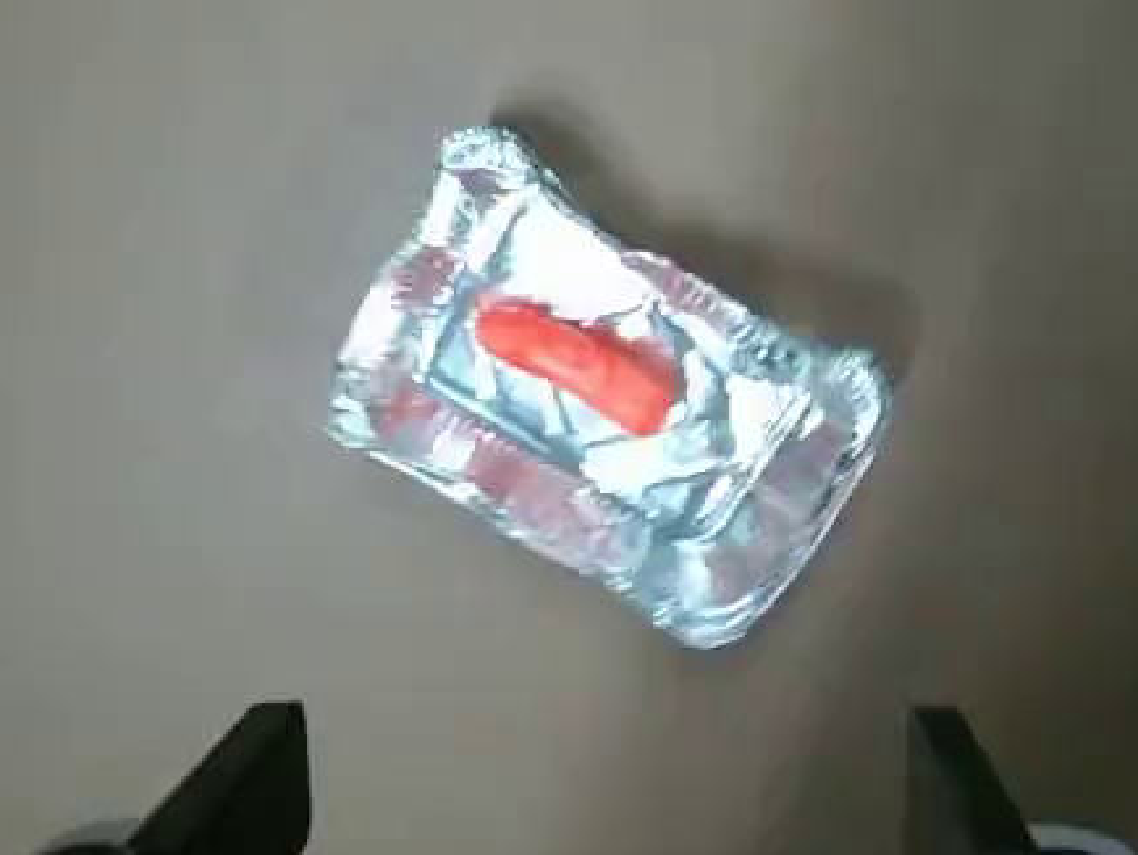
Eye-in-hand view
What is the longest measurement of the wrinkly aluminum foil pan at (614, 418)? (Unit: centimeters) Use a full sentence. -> In real life, the wrinkly aluminum foil pan at (614, 418) is about 22.1 centimeters long.
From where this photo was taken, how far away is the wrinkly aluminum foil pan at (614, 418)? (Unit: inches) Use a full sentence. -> The distance between the lens and the wrinkly aluminum foil pan at (614, 418) is 18.2 inches.
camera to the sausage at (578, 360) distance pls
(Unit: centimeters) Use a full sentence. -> The z-distance from the camera to the sausage at (578, 360) is 45.3 centimeters.
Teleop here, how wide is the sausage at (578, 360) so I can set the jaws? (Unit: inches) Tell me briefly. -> Width-wise, the sausage at (578, 360) comes in at 1.3 inches.
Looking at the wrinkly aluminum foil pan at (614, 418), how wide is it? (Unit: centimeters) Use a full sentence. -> The wrinkly aluminum foil pan at (614, 418) is roughly 14.1 centimeters across.
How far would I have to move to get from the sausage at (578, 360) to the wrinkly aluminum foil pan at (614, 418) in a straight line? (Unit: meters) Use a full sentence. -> As the crow flies, the sausage at (578, 360) to the wrinkly aluminum foil pan at (614, 418) is 0.032 meters.
